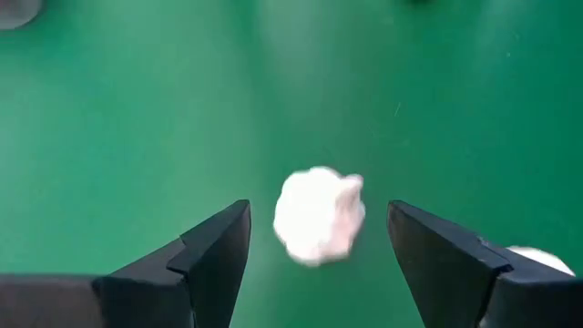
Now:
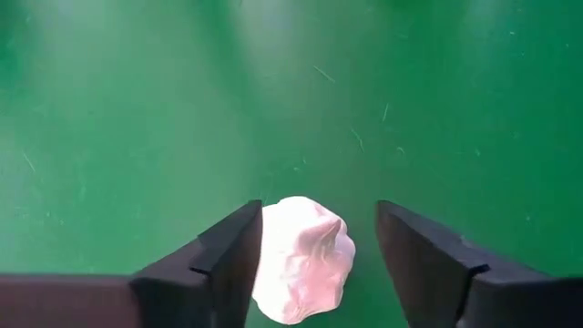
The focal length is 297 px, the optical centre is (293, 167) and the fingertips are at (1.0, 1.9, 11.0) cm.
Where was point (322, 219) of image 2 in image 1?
[342, 182]
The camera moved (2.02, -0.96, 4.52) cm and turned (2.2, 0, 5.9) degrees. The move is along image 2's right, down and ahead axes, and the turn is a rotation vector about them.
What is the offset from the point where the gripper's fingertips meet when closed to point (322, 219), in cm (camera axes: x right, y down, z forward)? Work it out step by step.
Match in image 1: (342, 182)
Lens distortion: small
With the camera's turn undone = (342, 182) rotated by (-2.2, 0, -5.9) degrees = (344, 188)
Disparity in y = 188 - 219 = -31 px
Pixels from centre = 188 - 167 = 21 px
Depth = (focal length × move down - pixels from centre × move ahead) / disparity = (297 × (-0.96) - 21 × 4.52) / (-31) = (-285.12 - 94.92) / (-31) = -380.04 / (-31) = 12.3 cm
Right of the camera = (x - centre x) × depth / focal length = (322 - 293) × 12.3 / 297 = 1.2 cm
Down from the camera = (y - centre y) × depth / focal length = (219 - 167) × 12.3 / 297 = 2.2 cm
From the fingertips = (right, down, depth) - fingertips = (1.2, 2.2, 12.3) - (1.0, 1.9, 11.0) = (0.2, 0.3, 1.3) cm
Would the fingertips close on that exact spot? maybe
